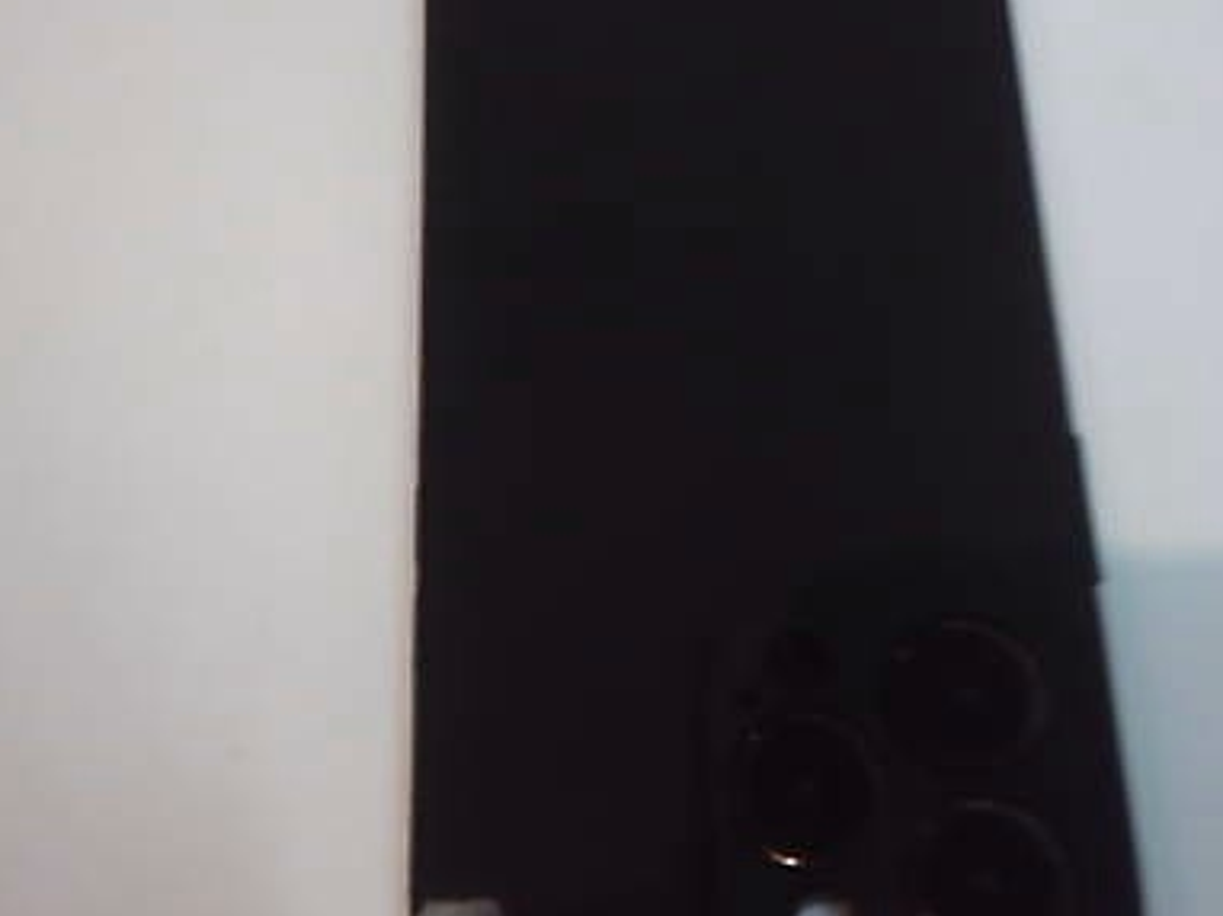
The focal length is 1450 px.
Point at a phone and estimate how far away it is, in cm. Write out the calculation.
Position in the image: (769, 760)
Opposite edges: (421, 481), (1063, 398)
Size in pixels = sqrt((1063 - 421)**2 + (481 - 398)**2) = 647 px
True size ~ 7.9 cm
Depth = focal length * true size / size in pixels = 1450 * 7.9 / 647 = 17.7 cm
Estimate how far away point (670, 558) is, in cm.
17.4
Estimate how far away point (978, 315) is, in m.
0.17
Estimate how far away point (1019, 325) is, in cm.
17.3
